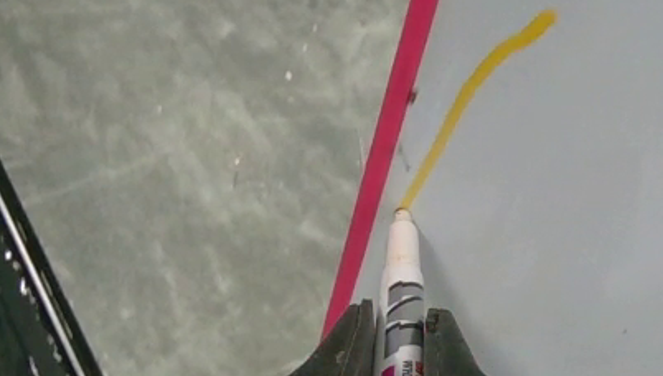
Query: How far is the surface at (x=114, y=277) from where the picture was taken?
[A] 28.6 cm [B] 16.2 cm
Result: A
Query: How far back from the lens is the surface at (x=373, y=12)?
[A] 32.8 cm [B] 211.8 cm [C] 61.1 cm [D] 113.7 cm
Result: A
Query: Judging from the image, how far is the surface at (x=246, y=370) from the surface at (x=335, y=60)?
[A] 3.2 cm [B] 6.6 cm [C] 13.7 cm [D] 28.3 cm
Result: C
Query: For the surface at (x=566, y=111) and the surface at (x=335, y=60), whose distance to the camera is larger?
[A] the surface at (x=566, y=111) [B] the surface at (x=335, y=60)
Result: B
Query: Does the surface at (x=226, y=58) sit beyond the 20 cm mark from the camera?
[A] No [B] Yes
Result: B
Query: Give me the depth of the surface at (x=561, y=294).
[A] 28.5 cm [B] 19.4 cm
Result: B
